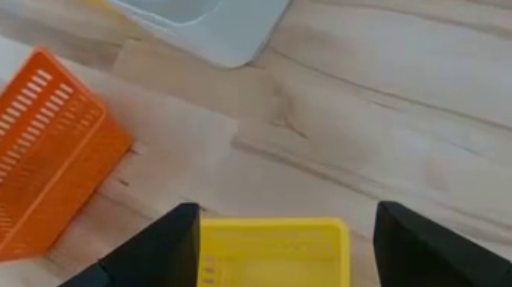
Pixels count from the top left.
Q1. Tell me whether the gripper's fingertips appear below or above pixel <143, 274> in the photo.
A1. above

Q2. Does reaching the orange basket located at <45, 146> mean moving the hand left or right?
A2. left

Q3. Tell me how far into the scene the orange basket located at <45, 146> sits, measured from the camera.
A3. 452 mm

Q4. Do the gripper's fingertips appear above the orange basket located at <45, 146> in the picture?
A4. no

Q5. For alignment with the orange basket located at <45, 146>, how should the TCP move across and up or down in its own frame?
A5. 195 mm left, 105 mm down

